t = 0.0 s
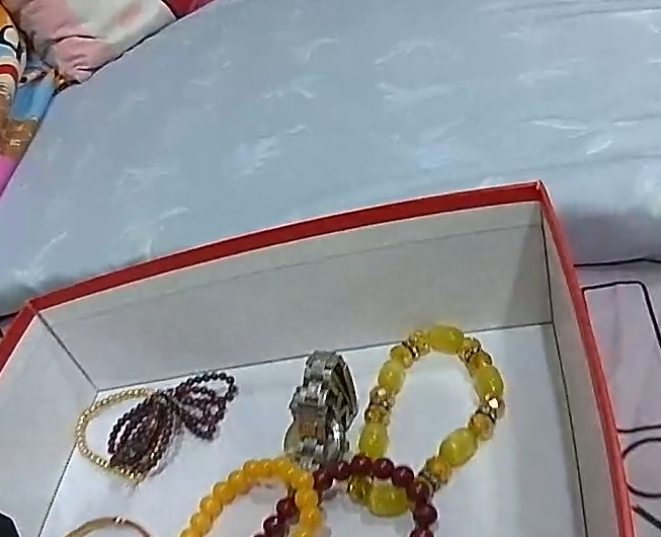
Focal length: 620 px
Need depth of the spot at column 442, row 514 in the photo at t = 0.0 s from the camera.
18.8 centimetres
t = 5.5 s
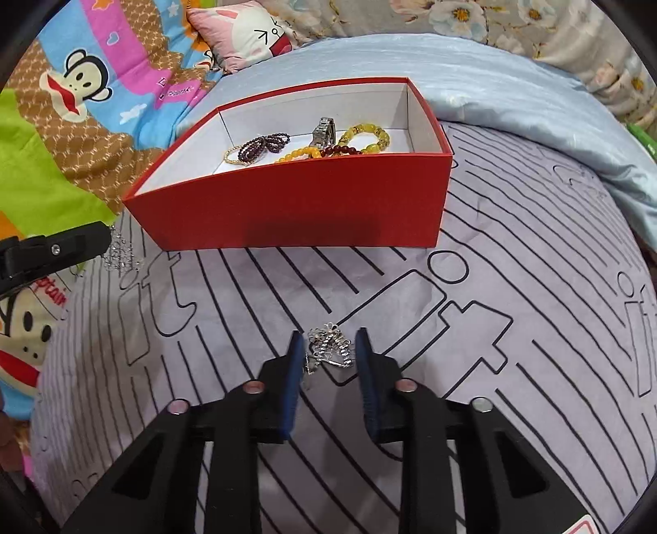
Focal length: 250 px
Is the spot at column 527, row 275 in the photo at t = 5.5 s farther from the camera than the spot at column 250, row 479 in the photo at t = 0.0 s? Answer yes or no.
no
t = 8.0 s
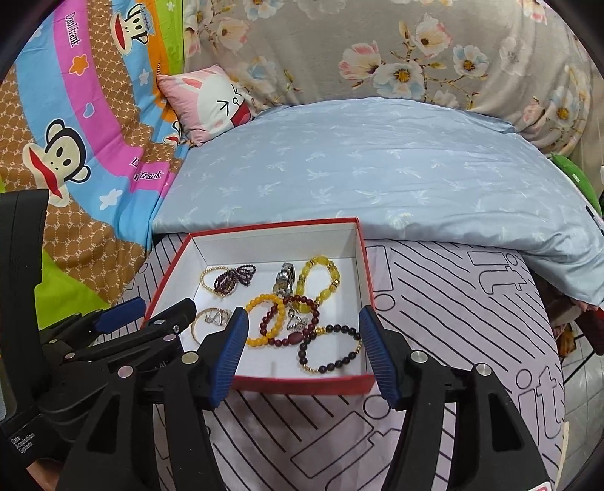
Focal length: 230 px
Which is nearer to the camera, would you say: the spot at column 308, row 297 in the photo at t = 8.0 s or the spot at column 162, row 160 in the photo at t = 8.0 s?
the spot at column 308, row 297 in the photo at t = 8.0 s
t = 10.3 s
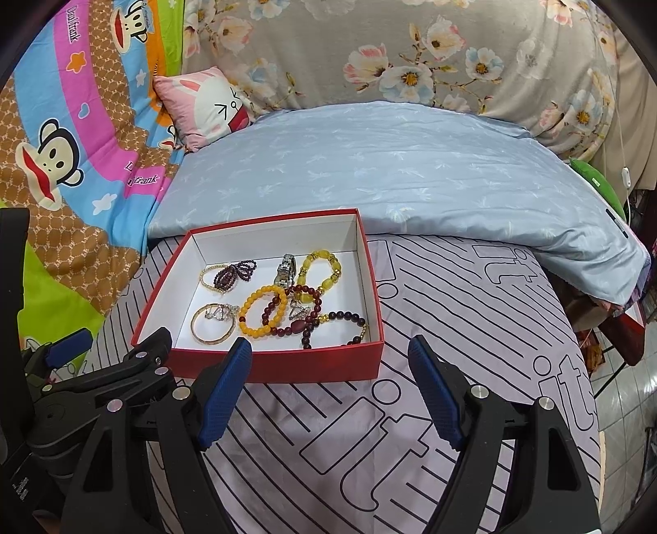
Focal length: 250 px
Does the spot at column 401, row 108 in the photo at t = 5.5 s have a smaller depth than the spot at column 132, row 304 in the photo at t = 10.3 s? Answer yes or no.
yes
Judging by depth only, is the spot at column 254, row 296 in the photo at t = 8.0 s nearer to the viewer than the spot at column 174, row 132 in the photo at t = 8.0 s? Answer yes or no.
yes
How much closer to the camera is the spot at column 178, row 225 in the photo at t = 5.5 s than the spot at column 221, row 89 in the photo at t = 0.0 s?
33.6 centimetres
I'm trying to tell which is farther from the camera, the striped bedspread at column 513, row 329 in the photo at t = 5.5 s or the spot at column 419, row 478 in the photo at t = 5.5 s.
the striped bedspread at column 513, row 329 in the photo at t = 5.5 s
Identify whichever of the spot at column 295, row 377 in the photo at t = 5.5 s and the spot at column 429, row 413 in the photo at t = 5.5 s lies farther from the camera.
the spot at column 295, row 377 in the photo at t = 5.5 s
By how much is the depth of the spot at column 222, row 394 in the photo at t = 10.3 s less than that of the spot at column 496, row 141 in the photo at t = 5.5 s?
13.2 centimetres
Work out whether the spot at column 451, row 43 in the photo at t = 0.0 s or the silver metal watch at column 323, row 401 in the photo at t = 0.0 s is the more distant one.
the spot at column 451, row 43 in the photo at t = 0.0 s
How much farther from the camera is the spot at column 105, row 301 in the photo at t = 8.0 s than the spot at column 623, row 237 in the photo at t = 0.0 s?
8.2 centimetres
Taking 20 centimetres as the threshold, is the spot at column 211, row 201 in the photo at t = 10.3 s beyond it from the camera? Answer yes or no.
yes
